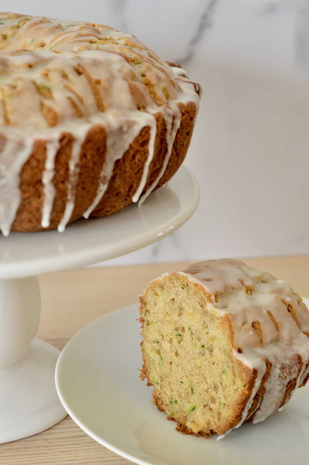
Tip to tip, the white icing drizzle at (73, 176) measures about 6.0cm.
